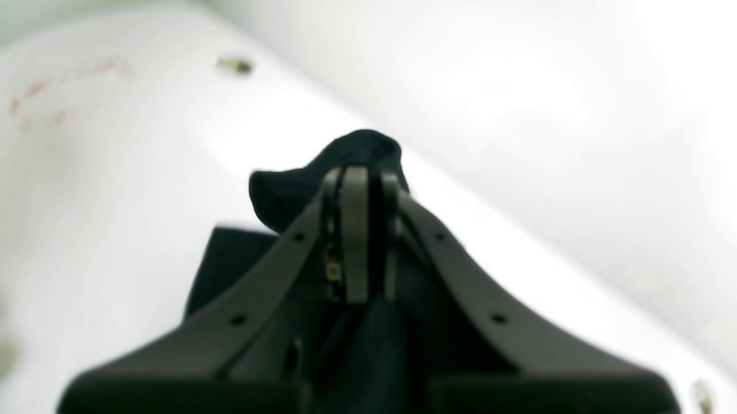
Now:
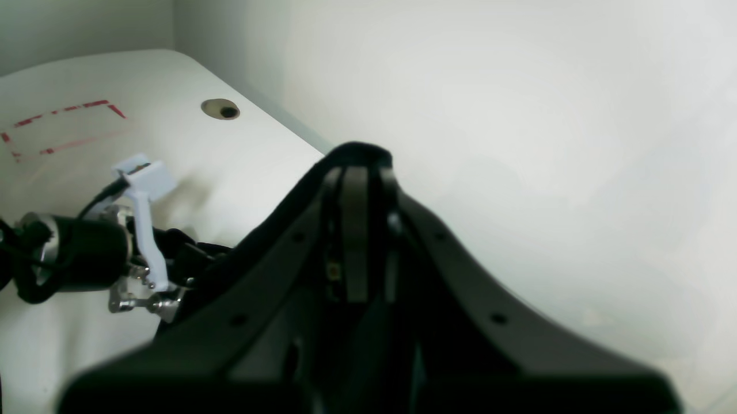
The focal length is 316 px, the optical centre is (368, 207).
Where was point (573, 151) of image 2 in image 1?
[635, 91]
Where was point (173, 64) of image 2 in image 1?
[180, 19]
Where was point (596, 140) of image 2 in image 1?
[665, 76]
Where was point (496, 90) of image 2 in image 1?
[543, 23]
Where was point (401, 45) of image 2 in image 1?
out of view
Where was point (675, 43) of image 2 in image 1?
out of view
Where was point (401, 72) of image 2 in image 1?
[429, 10]
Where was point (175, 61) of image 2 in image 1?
[182, 16]
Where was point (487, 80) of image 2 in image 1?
[532, 11]
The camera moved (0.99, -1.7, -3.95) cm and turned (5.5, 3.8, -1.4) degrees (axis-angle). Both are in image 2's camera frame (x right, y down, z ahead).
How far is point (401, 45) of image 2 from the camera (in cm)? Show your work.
In image 1: out of view, so can't triangulate
Estimated depth ≈ 56.5 cm
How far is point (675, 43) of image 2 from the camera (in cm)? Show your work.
In image 1: out of view, so can't triangulate
Estimated depth ≈ 39.9 cm
